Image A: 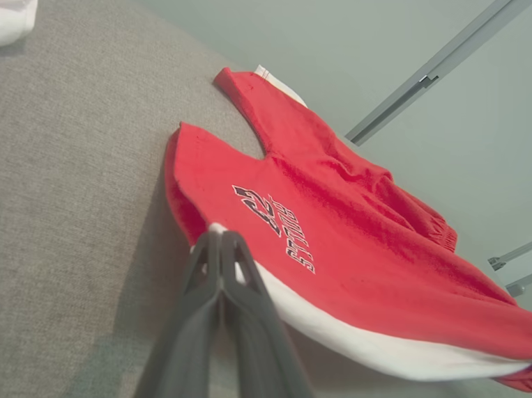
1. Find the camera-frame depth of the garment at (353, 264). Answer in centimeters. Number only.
23
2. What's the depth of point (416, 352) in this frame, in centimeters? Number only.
19
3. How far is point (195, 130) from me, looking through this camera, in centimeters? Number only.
23
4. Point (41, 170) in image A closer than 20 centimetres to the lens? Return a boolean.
true
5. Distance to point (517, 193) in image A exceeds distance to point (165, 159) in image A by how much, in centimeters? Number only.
94
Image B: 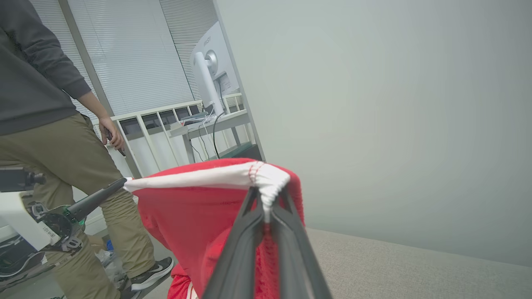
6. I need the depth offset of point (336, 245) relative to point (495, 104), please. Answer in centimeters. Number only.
19
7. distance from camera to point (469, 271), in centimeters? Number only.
33
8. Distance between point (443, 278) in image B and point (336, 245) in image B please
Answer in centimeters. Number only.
21
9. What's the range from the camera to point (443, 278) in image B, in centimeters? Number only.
33
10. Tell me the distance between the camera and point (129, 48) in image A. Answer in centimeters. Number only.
26
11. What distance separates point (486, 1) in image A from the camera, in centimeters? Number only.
72
